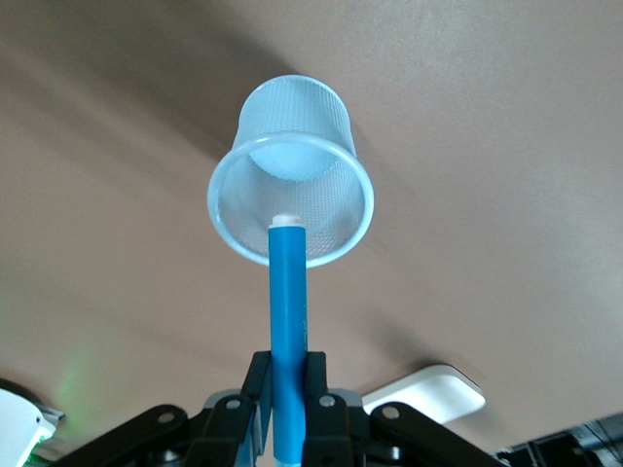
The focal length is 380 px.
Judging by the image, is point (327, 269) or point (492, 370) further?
point (492, 370)

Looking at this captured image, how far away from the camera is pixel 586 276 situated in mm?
372

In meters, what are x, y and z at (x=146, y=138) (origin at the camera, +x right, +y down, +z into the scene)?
(-0.122, -0.070, 0.274)

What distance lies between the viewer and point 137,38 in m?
0.232

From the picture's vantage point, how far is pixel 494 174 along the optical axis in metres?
0.297

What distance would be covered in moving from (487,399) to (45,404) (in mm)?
622

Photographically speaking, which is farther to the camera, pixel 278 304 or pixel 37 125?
pixel 37 125

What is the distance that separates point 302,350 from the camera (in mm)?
148

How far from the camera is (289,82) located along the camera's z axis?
9.32 inches

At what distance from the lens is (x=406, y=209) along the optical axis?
31.7 centimetres

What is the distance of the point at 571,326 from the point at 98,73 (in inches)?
20.17

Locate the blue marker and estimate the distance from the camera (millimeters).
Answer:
(287, 292), 146 millimeters

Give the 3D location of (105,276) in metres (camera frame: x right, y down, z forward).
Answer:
(-0.203, 0.041, 0.364)

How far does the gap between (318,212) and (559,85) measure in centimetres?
18.4

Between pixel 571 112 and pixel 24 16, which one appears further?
pixel 571 112

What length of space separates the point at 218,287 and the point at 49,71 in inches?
8.69

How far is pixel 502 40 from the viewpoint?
23.5cm

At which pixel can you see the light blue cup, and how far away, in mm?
(291, 185), 286 mm

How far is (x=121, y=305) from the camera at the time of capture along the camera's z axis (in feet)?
1.282
